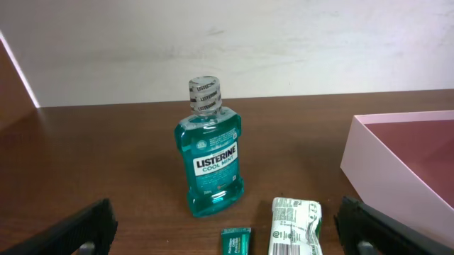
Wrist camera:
How far in front of the end effector tip, along its axis, is the teal mouthwash bottle at pixel x=208, y=130?
Options: 28 cm | 14 cm | 20 cm | 39 cm
14 cm
Would you say the teal mouthwash bottle at pixel x=208, y=130 is left or right of the gripper?
Options: left | right
left
